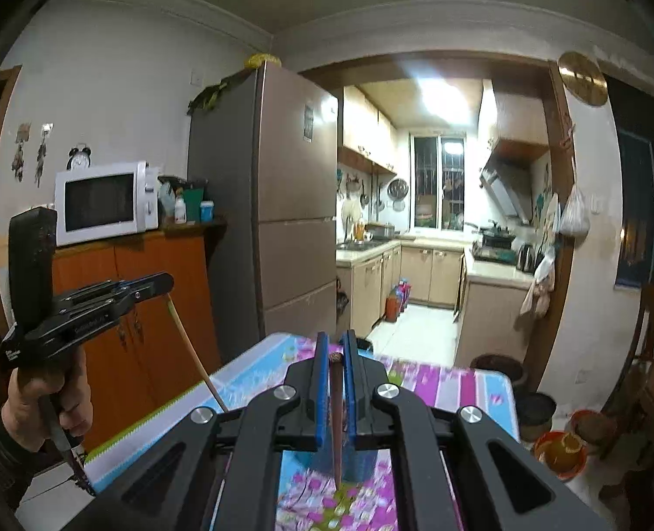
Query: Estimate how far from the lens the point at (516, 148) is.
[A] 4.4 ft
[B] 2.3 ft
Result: A
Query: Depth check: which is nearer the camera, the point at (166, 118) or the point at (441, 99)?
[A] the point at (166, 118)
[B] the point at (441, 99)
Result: A
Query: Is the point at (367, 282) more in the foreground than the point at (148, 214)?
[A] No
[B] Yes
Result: A
